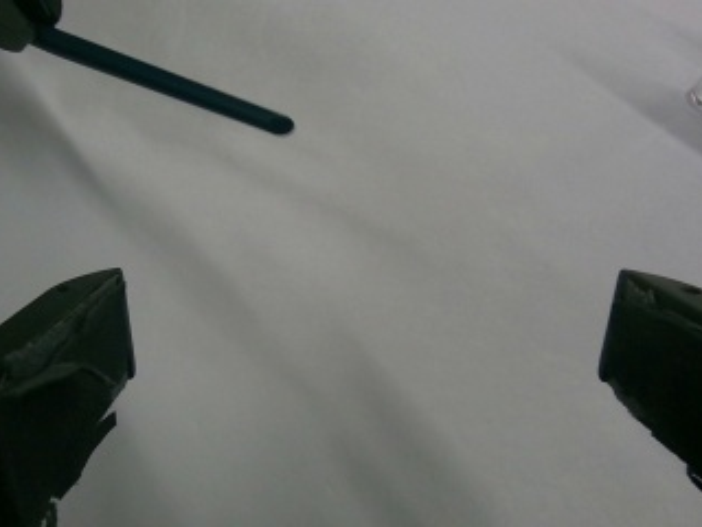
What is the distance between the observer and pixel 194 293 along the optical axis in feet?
0.565

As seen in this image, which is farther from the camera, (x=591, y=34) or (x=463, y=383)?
(x=591, y=34)

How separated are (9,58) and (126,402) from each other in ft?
0.603

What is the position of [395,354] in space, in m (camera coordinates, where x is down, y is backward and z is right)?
(0.032, -0.168, 0.016)

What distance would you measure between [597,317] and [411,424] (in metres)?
0.082

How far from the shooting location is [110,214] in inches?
7.27

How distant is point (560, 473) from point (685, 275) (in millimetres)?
96

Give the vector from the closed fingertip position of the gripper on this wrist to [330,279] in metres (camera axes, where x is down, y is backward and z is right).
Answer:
(0.000, -0.066, -0.009)

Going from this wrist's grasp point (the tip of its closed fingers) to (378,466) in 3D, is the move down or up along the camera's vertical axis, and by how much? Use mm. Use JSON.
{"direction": "down", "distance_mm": 57}

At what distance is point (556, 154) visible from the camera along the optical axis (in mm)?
216

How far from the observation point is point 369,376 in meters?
0.163

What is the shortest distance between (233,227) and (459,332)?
95 millimetres

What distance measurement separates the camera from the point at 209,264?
0.178 metres

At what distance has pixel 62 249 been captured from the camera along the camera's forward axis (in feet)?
0.576

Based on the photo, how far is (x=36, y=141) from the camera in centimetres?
19.8

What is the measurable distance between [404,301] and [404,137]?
3.13 inches

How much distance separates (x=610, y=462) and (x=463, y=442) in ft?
0.155

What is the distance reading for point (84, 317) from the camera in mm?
70

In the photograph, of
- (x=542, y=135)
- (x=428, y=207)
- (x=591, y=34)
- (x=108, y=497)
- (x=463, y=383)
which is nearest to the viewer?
(x=108, y=497)

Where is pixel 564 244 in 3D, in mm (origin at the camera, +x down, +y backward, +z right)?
(-7, -194, 84)

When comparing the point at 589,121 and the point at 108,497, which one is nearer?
the point at 108,497

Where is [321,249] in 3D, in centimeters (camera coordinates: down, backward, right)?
(-0.6, -18.5, -1.2)

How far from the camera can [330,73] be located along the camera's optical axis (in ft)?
0.752

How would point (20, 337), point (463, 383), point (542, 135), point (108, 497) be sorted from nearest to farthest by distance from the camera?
point (20, 337)
point (108, 497)
point (463, 383)
point (542, 135)

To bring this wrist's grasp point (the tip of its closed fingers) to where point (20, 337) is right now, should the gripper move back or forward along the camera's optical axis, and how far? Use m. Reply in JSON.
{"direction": "back", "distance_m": 0.051}

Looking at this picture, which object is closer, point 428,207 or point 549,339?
point 549,339

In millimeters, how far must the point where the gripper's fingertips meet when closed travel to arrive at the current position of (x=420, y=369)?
65
